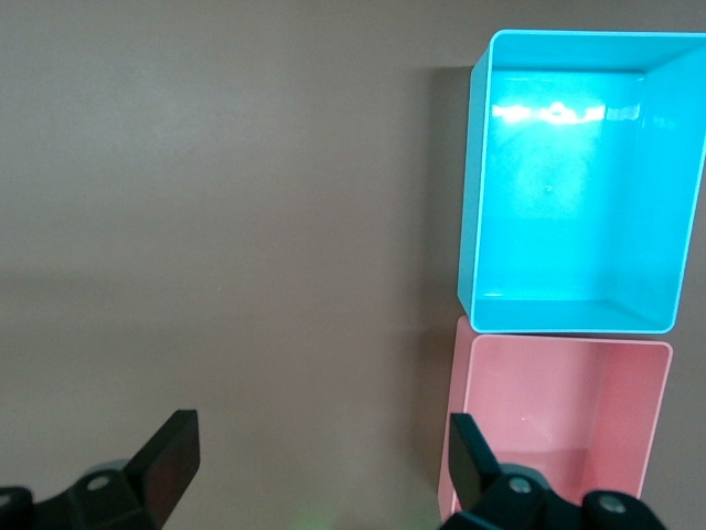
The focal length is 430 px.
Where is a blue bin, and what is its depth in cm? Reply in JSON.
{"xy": [587, 122], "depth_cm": 54.3}
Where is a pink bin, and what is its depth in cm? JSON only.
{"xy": [565, 407], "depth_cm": 62.4}
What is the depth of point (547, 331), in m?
0.493
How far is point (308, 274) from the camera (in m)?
0.577
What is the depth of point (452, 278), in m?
0.582
